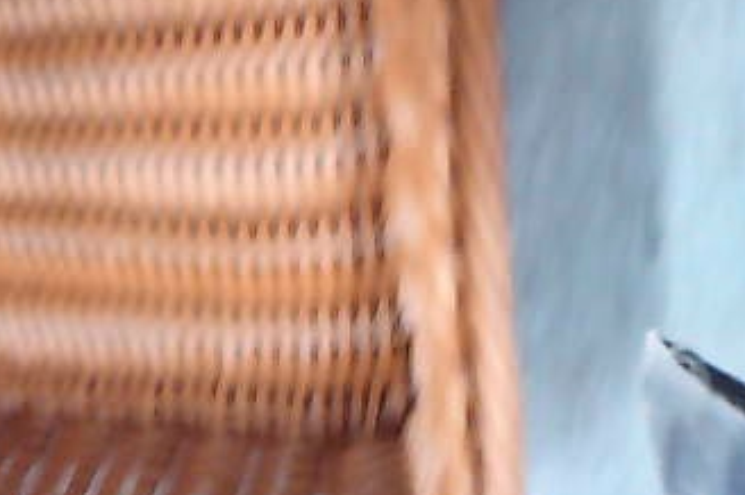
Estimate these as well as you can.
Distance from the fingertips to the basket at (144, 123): 0.149 m.
